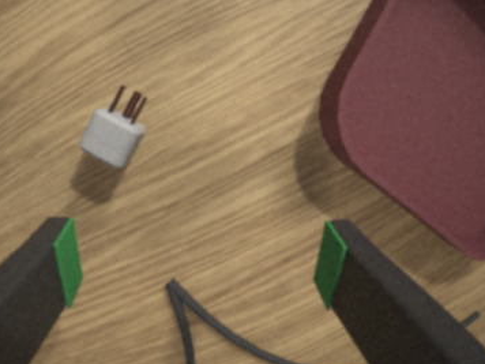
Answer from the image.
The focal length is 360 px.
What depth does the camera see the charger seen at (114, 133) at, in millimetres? 160 millimetres
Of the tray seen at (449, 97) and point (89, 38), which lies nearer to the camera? point (89, 38)
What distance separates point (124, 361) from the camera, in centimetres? 22.2 centimetres
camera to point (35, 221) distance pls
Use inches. 7.6 inches
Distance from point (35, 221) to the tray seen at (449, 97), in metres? 0.275 metres
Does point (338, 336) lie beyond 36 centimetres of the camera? no
